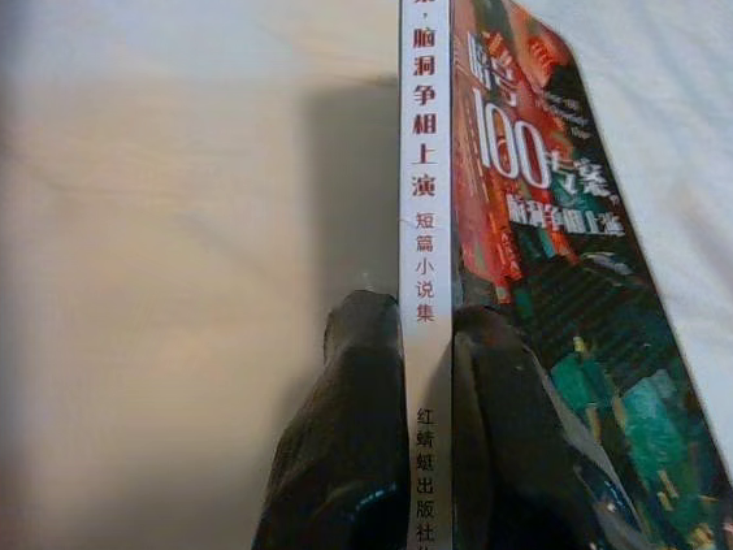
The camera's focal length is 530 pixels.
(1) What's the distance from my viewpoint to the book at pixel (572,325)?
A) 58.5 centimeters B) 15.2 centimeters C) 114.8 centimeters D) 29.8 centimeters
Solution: B)
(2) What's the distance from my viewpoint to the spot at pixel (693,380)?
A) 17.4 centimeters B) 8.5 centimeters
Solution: A)
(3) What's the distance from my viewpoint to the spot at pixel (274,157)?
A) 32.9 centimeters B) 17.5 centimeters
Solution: B)
